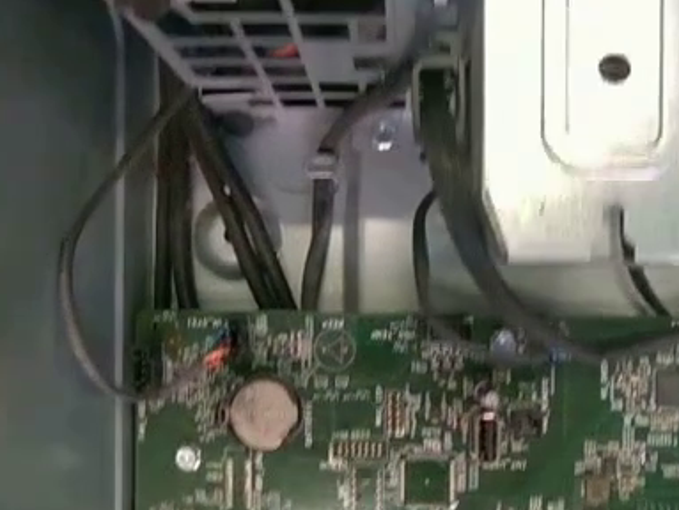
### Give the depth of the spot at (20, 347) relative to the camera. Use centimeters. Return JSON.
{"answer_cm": 15.6}

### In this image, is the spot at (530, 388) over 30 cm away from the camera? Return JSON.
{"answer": false}

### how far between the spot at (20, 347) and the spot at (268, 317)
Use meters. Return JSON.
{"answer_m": 0.075}

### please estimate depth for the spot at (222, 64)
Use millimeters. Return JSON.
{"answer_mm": 189}

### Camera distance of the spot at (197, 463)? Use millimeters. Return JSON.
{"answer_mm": 210}

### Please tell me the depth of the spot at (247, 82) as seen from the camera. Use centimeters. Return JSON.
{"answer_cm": 20.2}

